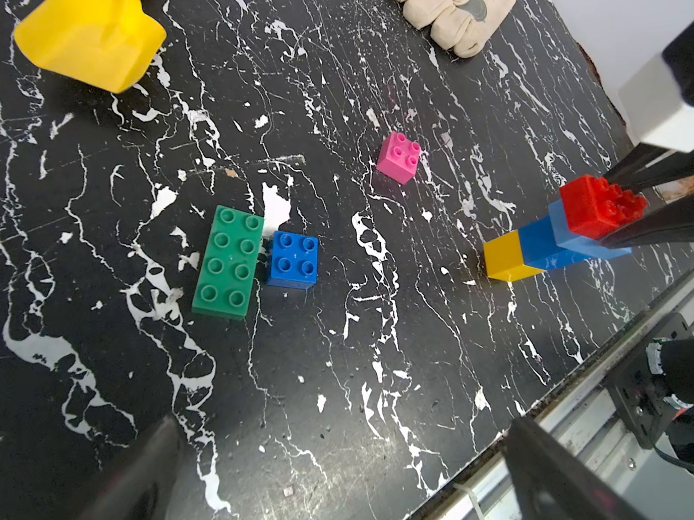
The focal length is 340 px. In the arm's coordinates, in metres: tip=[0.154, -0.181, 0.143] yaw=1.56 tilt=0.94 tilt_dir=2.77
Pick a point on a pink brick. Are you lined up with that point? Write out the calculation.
Pink brick: pixel (398, 162)
Going straight down, the gripper lands at: (251, 414)
Gap right in the image ≈ 0.103 m
Gap up in the image ≈ 0.187 m
Image right, in the arm's axes = (cos(yaw), sin(yaw)) = (cos(1.56), sin(1.56)) = (0.011, 1.000)
Image up, in the arm's axes = (-sin(yaw), cos(yaw)) = (-1.000, 0.011)
Move = gap right × image right + gap up × image up = 0.103 × (0.011, 1.000) + 0.187 × (-1.000, 0.011) = (-0.186, 0.105) m
Goal = tip + move = (0.154, -0.181) + (-0.186, 0.105) = (-0.032, -0.076) m
Distance to move = √((-0.186)² + 0.105²) = 0.214 m
Lined up (within 0.02 m)? 0.214 ≥ 0.02, so no
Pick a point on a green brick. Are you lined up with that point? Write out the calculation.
Green brick: pixel (226, 275)
Going straight down, the gripper lands at: (251, 414)
Gap right in the image ≈ -0.027 m
Gap up in the image ≈ 0.074 m
Image right, in the arm's axes = (cos(yaw), sin(yaw)) = (cos(1.56), sin(1.56)) = (0.011, 1.000)
Image up, in the arm's axes = (-sin(yaw), cos(yaw)) = (-1.000, 0.011)
Move = gap right × image right + gap up × image up = -0.027 × (0.011, 1.000) + 0.074 × (-1.000, 0.011) = (-0.074, -0.026) m
Goal = tip + move = (0.154, -0.181) + (-0.074, -0.026) = (0.080, -0.207) m
Distance to move = √((-0.074)² + (-0.026)²) = 0.078 m
Lined up (within 0.02 m)? 0.078 ≥ 0.02, so no
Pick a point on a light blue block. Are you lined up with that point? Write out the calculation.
Light blue block: pixel (569, 240)
Going straight down, the gripper lands at: (251, 414)
Gap right in the image ≈ 0.174 m
Gap up in the image ≈ 0.097 m
Image right, in the arm's axes = (cos(yaw), sin(yaw)) = (cos(1.56), sin(1.56)) = (0.011, 1.000)
Image up, in the arm's axes = (-sin(yaw), cos(yaw)) = (-1.000, 0.011)
Move = gap right × image right + gap up × image up = 0.174 × (0.011, 1.000) + 0.097 × (-1.000, 0.011) = (-0.095, 0.175) m
Goal = tip + move = (0.154, -0.181) + (-0.095, 0.175) = (0.059, -0.006) m
Distance to move = √((-0.095)² + 0.175²) = 0.199 m
Lined up (within 0.02 m)? 0.199 ≥ 0.02, so no
